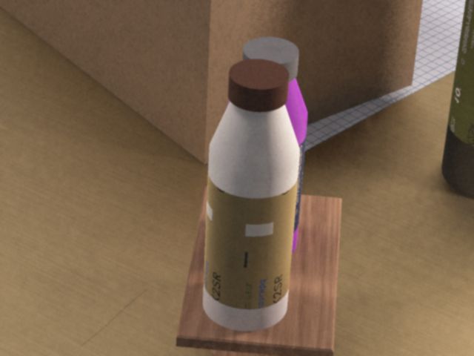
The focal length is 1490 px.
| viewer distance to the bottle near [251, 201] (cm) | 75.2 |
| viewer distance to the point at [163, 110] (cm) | 107.3 |
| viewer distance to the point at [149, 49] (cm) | 106.1 |
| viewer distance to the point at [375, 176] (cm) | 104.8 |
